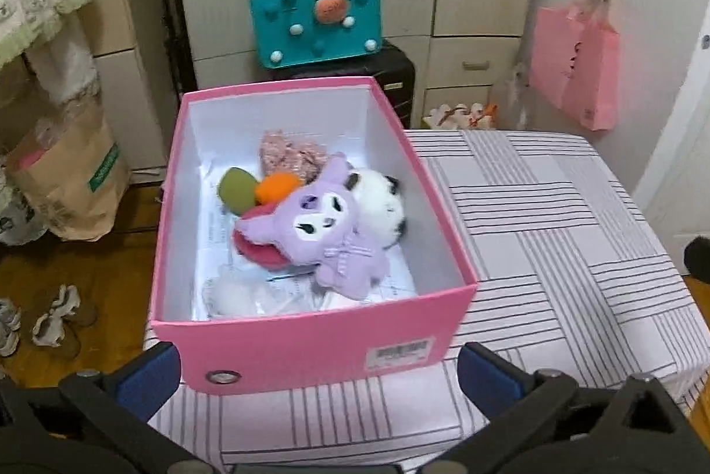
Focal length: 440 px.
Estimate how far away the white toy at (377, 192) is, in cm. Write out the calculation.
Actual size ≈ 6.8 cm
Endpoints: (364, 168), (401, 236)
Size in pixels = √((401 − 364)² + (236 − 168)²) = 77 px
Depth = focal length × actual size / size in pixels = 440 × 6.8 / 77 = 38.9 cm
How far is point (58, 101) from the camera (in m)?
0.999
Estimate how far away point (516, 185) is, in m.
0.474
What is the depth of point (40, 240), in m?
1.300
